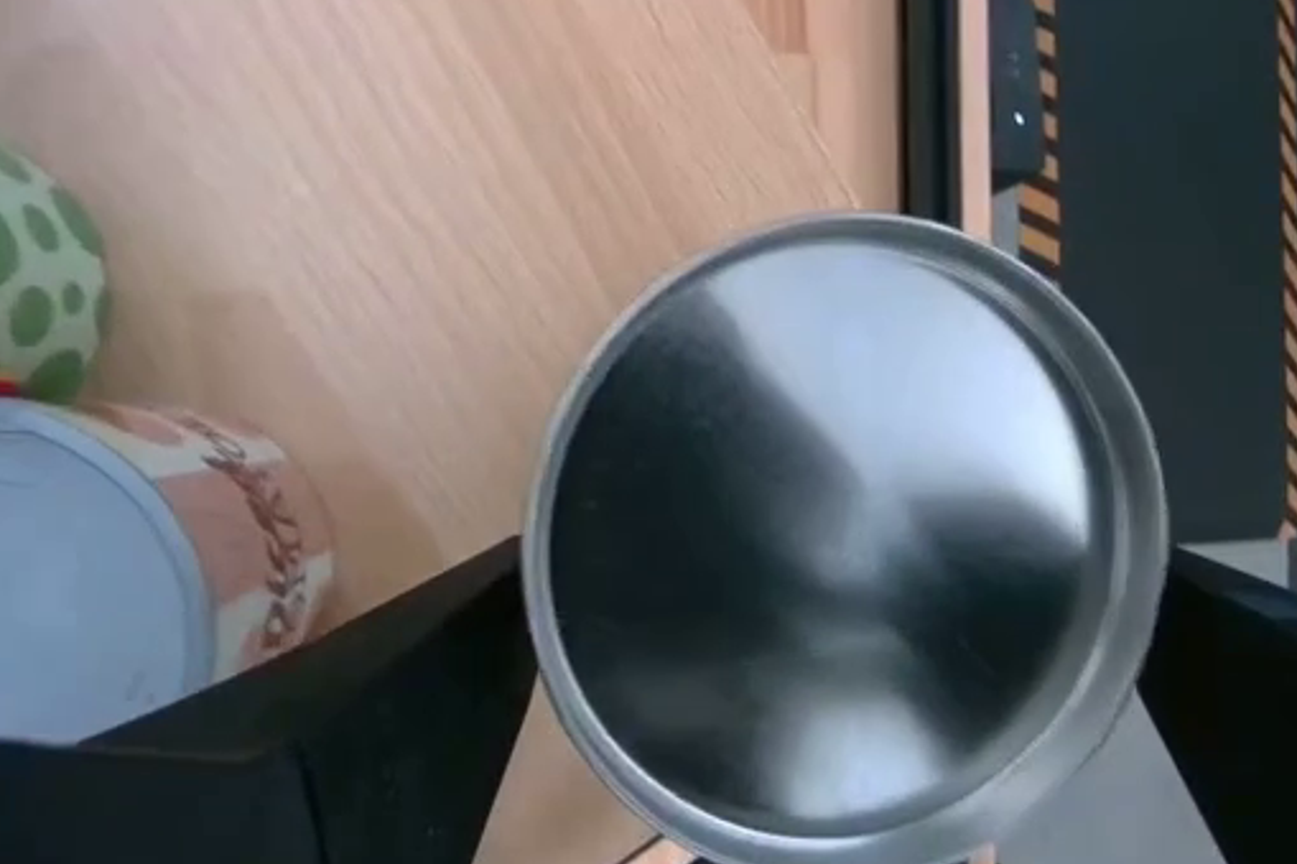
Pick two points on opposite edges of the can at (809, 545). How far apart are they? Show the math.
Real span ≈ 7.2 cm
Opposite edges: (523, 545), (1165, 545)
Apparent span = 1165 - 523 = 642 px
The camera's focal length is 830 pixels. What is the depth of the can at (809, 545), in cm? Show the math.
Distance = focal length * real span / apparent span = 830 * 7.2 / 642 = 9.3 cm
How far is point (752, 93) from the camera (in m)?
0.184
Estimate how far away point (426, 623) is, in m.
0.077
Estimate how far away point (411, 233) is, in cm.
16.8
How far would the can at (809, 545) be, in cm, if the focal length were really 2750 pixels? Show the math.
Distance = focal length * real span / apparent span = 2750 * 7.2 / 642 = 30.8 cm
